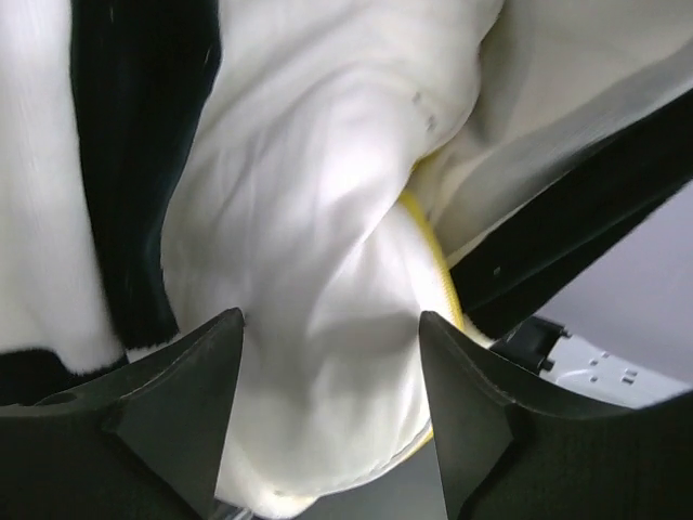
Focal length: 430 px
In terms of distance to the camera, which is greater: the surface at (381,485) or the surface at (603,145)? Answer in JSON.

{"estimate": "surface at (381,485)"}

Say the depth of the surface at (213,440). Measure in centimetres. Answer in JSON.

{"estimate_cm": 11.5}

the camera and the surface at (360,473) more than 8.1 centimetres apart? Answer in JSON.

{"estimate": true}

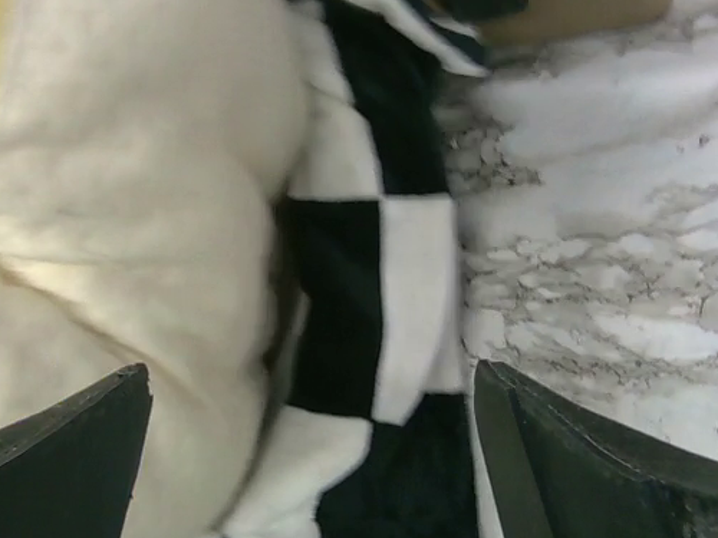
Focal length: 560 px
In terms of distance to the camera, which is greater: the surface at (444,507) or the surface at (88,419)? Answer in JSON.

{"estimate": "surface at (444,507)"}

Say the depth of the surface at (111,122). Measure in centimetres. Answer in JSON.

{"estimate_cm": 22.1}

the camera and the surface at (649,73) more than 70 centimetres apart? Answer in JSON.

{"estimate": false}

